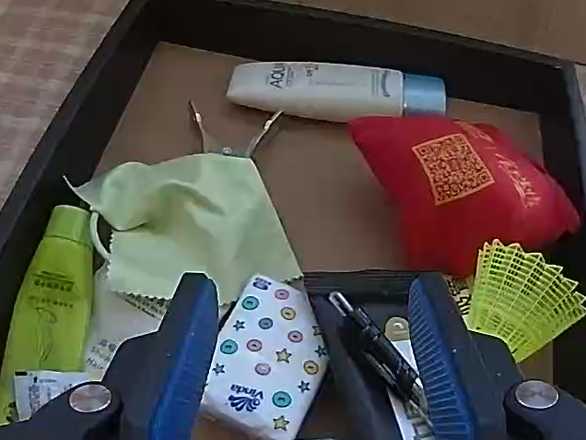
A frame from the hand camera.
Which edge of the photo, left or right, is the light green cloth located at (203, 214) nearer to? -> left
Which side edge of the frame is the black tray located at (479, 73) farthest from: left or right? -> left
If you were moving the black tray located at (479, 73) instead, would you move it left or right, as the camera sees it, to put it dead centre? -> left
